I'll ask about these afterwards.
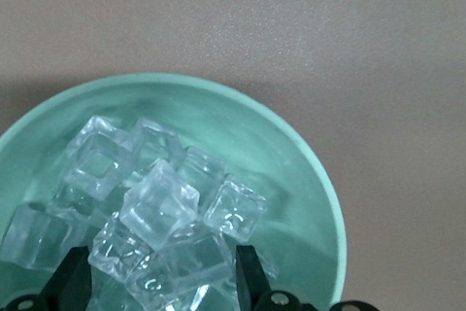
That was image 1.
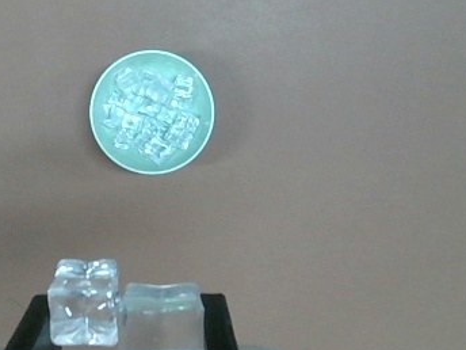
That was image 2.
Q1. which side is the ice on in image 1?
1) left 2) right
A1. 1) left

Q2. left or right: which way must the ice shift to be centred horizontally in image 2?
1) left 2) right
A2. 2) right

